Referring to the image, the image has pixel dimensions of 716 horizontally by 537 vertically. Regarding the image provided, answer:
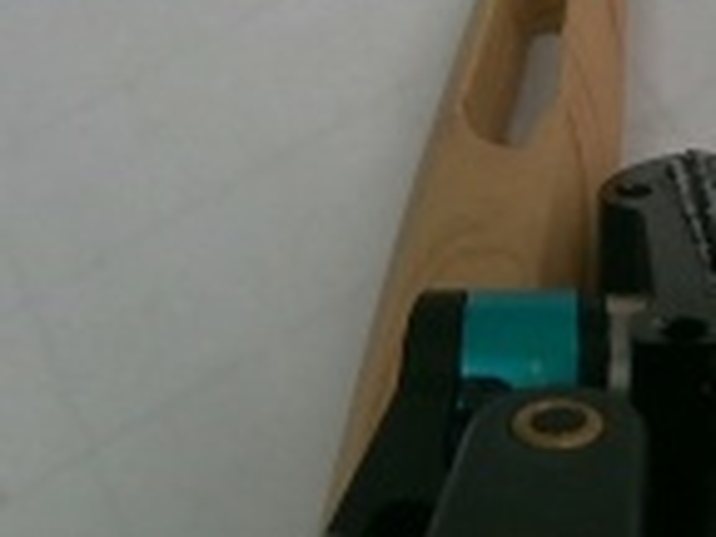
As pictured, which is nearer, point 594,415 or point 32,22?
point 594,415

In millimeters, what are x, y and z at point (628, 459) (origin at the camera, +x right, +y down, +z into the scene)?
(16, 11, 63)

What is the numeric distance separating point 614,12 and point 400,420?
5.8 centimetres

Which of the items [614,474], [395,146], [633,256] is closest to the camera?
[614,474]

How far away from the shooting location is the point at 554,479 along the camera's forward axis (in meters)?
0.063

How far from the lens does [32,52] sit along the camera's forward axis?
141 millimetres

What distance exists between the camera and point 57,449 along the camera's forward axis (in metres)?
0.122

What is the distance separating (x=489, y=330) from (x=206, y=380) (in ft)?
0.161

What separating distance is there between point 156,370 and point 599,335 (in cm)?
5.9

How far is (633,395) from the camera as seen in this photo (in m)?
0.073

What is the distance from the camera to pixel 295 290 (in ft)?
0.395

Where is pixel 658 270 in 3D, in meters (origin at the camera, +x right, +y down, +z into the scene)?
(0.023, 0.000, 0.079)

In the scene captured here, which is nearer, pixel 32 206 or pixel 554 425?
pixel 554 425

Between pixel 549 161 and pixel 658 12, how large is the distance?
0.038 meters

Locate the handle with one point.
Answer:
(519, 136)

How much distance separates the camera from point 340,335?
0.386 ft

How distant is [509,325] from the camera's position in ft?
0.257

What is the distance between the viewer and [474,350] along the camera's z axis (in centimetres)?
7.8
